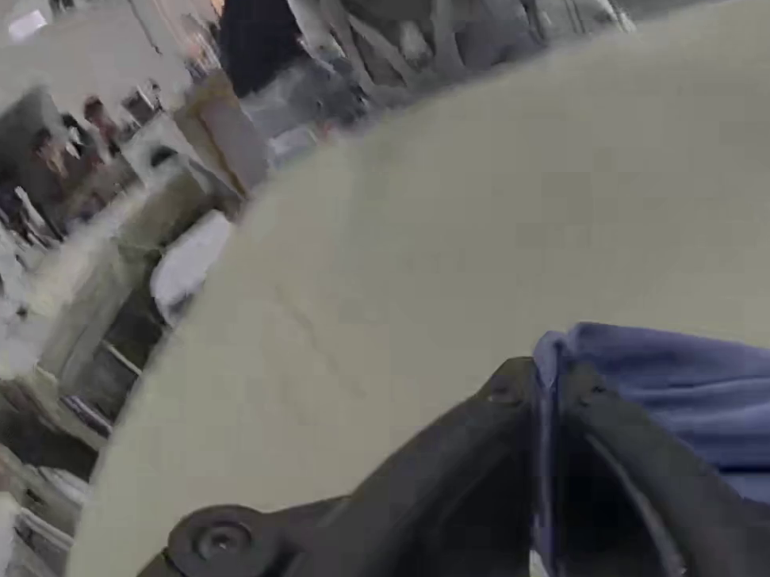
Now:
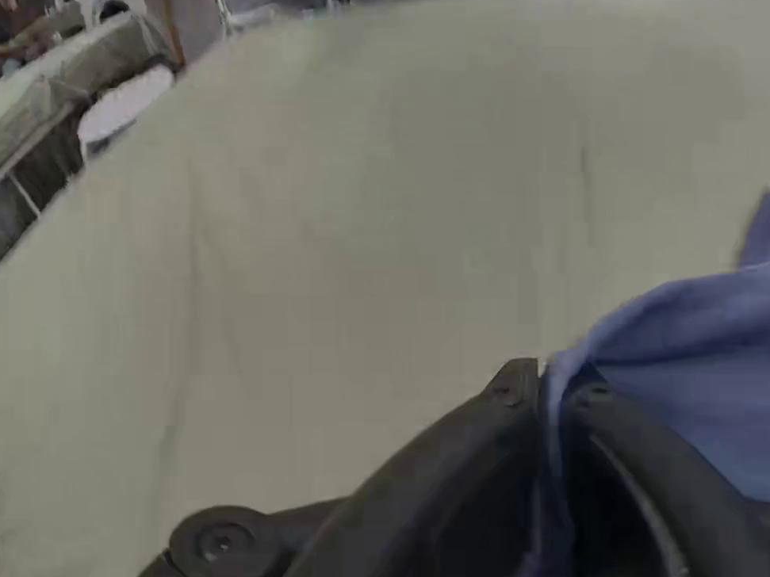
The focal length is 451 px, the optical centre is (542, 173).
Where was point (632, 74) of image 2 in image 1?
[671, 132]
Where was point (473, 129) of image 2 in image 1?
[522, 241]
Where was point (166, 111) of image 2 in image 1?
[228, 262]
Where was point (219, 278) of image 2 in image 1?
[309, 444]
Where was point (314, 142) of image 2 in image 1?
[371, 283]
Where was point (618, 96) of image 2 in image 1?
[662, 164]
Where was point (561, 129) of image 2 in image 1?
[610, 221]
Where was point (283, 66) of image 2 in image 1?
[328, 197]
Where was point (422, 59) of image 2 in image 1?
[458, 164]
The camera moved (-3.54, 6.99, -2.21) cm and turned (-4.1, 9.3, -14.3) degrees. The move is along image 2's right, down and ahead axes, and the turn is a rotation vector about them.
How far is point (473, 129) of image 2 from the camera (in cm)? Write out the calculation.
In image 1: (522, 241)
Lens distortion: small
Corrected for the turn = (522, 241) rotated by (4.1, -9.3, 14.3) degrees = (436, 193)
Disparity in y = 193 − 129 = 64 px
Pixels from centre = 193 − 173 = 20 px
Depth = (focal length × move down − pixels from centre × move ahead) / disparity = (451 × 6.99 − 20 × (-2.21)) / 64 = (3152.49 − (-44.2)) / 64 = 3196.69 / 64 = 49.9 cm
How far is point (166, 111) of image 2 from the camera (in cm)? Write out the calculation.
In image 1: (228, 262)
Lens distortion: too large to triangulate
Estimated depth ≈ 64.4 cm
